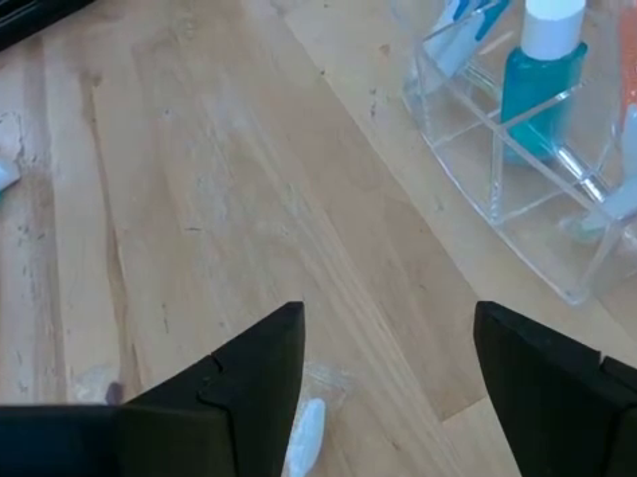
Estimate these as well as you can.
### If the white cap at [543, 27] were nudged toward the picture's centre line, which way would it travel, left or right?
left

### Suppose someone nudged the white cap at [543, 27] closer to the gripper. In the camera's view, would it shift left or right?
left

